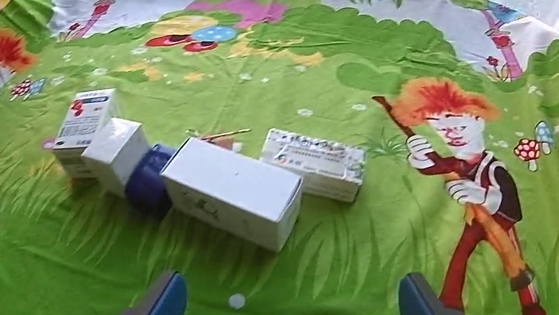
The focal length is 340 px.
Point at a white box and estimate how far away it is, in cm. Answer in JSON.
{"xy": [240, 195], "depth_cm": 19.3}
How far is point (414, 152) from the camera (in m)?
0.276
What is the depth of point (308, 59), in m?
0.344
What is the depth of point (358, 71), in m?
0.335
